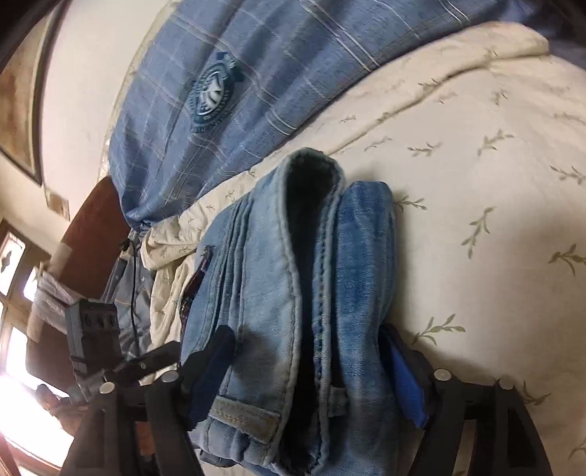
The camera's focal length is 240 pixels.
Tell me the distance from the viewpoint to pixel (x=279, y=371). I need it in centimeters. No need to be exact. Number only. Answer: 9
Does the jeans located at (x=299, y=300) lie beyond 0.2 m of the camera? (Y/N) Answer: N
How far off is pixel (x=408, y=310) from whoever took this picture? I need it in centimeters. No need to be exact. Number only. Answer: 10
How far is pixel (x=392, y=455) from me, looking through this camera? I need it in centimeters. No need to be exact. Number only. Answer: 6
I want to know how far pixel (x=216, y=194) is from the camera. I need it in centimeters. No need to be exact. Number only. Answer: 49
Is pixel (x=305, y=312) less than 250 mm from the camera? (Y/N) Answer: Y
